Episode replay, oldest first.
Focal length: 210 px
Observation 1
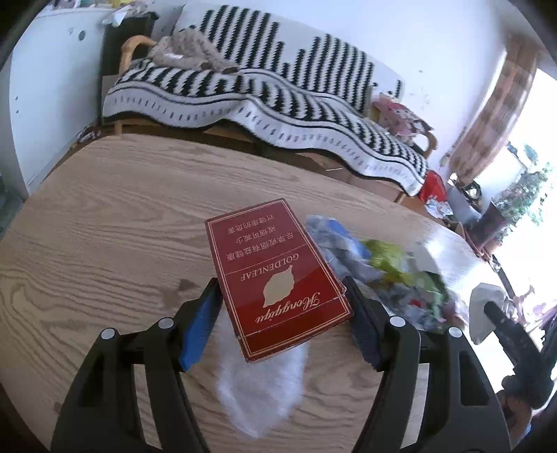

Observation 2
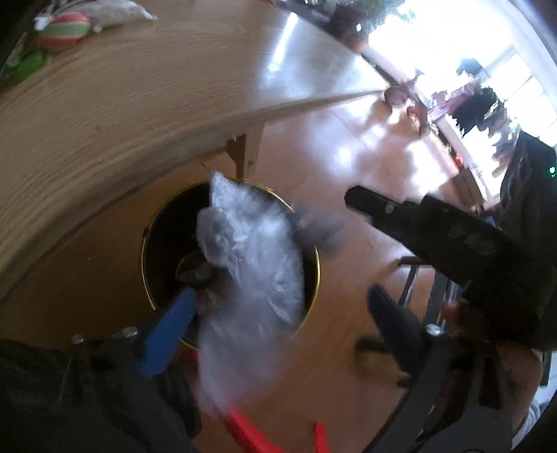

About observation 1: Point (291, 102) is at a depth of 0.757 m.
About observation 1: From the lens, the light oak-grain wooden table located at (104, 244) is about 0.179 m away.
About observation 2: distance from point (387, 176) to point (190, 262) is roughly 1.119 m
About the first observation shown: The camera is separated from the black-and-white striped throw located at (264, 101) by 0.713 m.
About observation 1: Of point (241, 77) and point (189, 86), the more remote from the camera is point (241, 77).
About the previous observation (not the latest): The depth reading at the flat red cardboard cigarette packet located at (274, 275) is 0.104 m.
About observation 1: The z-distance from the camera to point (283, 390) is 0.150 m.
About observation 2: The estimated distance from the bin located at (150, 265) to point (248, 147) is 0.237 m.
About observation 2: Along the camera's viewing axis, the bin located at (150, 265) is 0.234 m out.
